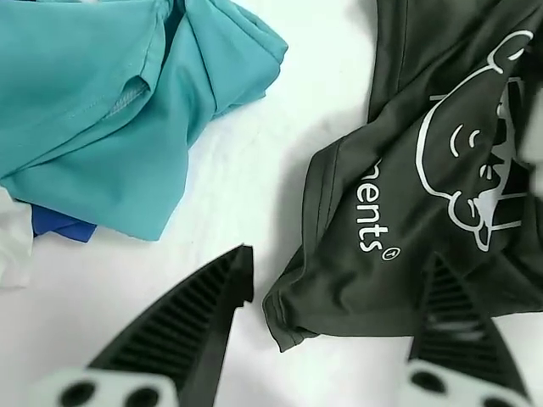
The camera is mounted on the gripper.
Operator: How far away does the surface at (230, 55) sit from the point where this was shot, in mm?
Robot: approximately 215 mm
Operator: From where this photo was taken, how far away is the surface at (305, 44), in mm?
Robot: approximately 265 mm
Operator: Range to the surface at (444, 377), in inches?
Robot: approximately 2.9 in
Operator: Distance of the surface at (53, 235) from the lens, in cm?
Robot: approximately 26.7 cm
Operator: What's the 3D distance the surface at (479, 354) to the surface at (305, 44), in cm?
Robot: approximately 23.2 cm
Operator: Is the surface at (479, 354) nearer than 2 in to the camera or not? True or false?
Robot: false
